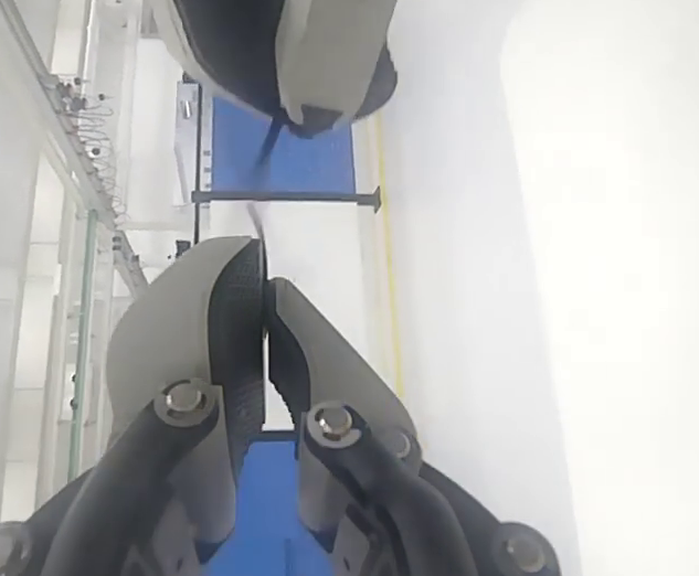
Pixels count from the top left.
Q1. camera distance: point [339, 94] less than point [246, 497]?
A1. yes

Q2. Which object, point [120, 8] or point [634, 278], has more distance to the camera?
A2. point [120, 8]

Q3. Quick one: depth of point [109, 127] in feet? Round it.
A3. approximately 18 ft

Q4. Based on this photo, what's the distance between point [246, 497] and point [22, 227] in feet? Round it.
A4. approximately 13 ft

Q5. Can you tell how far point [22, 227] is from the camera in feet? Round it.
A5. approximately 16 ft

